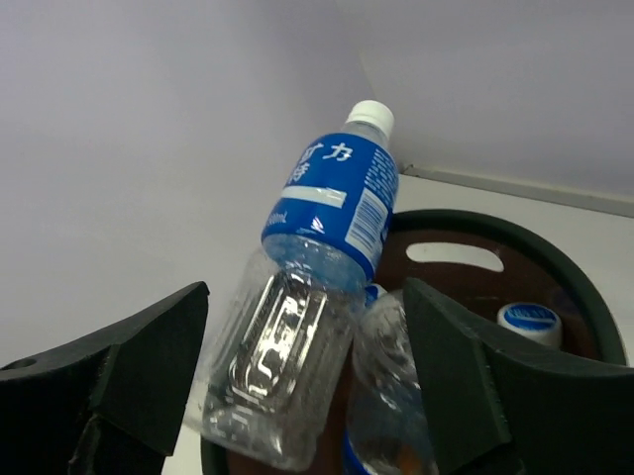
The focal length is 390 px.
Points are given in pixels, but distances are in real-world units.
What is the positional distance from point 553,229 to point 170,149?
50.2 cm

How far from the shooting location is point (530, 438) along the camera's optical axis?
4.6 centimetres

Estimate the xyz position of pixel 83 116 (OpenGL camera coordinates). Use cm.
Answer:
(-27.5, 14.5, -45.3)

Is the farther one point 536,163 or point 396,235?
point 536,163

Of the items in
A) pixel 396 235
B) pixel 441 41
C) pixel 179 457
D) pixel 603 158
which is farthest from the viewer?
pixel 441 41

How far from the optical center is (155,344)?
9.1 centimetres

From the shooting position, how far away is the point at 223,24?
51.5cm

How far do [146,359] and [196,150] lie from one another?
0.50 meters

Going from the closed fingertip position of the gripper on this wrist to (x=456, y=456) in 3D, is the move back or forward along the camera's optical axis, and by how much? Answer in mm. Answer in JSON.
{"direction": "back", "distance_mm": 81}

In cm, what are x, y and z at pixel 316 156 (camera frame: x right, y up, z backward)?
(-0.1, 4.5, -21.0)

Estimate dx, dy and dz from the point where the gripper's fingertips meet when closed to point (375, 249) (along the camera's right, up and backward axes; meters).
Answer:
(0.034, 0.014, -0.051)

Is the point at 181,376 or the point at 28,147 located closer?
the point at 181,376

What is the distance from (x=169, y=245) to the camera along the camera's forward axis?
553 mm

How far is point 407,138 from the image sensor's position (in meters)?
0.70

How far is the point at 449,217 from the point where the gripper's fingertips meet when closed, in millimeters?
132

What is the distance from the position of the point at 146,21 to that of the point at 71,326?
395 millimetres

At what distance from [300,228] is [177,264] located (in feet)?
1.40

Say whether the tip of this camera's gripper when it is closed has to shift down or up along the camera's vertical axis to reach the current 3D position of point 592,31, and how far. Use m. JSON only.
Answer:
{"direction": "up", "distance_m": 0.228}

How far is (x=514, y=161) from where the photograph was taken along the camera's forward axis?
0.56m

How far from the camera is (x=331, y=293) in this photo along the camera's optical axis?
0.19m

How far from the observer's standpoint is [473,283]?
0.27 metres

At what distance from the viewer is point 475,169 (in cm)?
63.1

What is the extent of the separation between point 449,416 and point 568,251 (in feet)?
1.55

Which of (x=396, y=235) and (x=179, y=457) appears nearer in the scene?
(x=179, y=457)

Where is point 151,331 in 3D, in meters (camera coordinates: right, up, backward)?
(-0.039, -0.021, -0.091)

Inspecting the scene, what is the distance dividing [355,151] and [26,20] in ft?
1.38

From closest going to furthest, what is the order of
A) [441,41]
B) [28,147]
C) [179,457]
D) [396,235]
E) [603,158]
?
[179,457]
[396,235]
[28,147]
[603,158]
[441,41]
